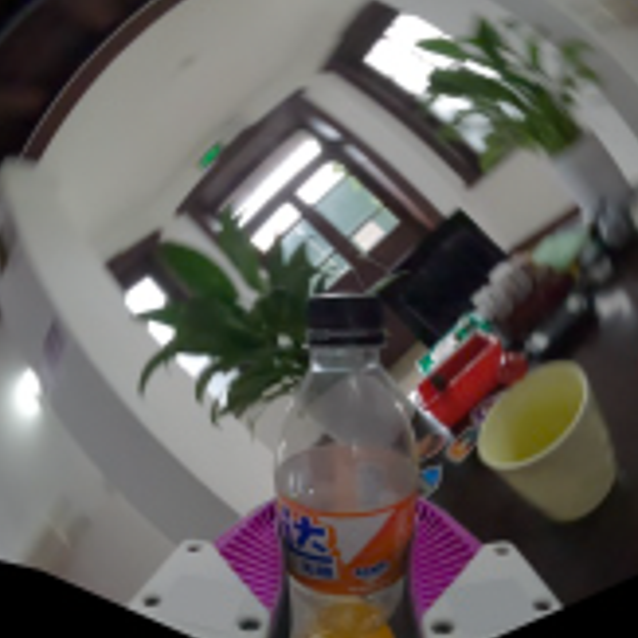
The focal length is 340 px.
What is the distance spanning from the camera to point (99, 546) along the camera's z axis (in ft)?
7.506

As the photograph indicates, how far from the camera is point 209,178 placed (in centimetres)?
336.9

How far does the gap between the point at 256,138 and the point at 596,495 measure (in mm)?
3865

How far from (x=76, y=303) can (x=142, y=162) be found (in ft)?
7.698

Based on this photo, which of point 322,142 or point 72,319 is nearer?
point 72,319

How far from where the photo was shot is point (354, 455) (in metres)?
0.095

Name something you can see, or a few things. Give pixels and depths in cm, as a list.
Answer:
- bottle (350,491): 9.2 cm
- yellow cup (546,440): 22.0 cm

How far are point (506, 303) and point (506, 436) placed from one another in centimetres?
34.8

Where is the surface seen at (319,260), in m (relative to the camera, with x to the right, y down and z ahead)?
(-0.006, -0.650, 3.735)

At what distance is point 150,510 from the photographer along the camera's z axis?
1116mm

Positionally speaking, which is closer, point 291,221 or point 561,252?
point 561,252

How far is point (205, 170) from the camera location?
3.393 meters

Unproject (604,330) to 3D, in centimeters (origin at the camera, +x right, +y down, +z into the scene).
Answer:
(34.0, 0.2, 30.3)

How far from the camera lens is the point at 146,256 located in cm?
362.4

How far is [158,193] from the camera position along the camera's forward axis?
3478 millimetres

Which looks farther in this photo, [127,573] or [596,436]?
[127,573]

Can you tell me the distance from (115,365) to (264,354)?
923mm

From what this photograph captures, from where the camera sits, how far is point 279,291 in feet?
1.505
